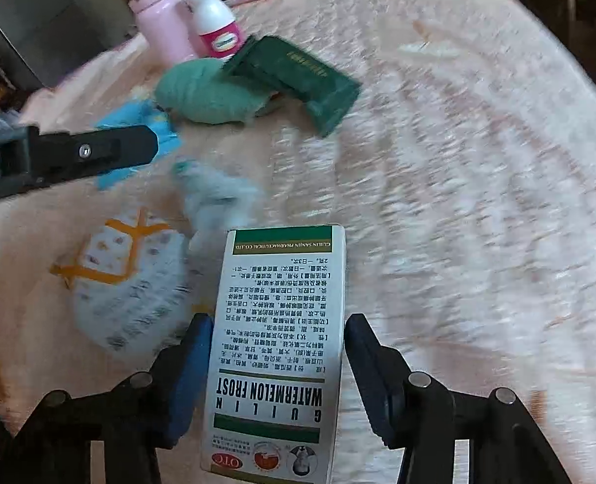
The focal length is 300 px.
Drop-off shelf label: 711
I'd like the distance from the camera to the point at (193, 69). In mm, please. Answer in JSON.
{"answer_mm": 218}
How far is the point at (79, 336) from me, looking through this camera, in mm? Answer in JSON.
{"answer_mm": 164}
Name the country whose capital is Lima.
Peru
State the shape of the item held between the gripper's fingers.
It is a flat rectangular box.
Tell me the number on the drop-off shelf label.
The drop-off shelf label is 711.
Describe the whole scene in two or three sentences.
A black gripper holds an upside-down white and green box of Guilin Watermelon Frost over a pale, textured surface. Behind it lie a dark green pack, a rounded teal item, some light blue items and a crumpled white item with orange bands. Pink and white containers stand near the top edge.
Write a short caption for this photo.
Gripper holding a Watermelon Frost box
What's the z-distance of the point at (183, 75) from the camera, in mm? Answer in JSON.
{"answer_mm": 219}
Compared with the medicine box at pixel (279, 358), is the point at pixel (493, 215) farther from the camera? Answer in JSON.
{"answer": true}
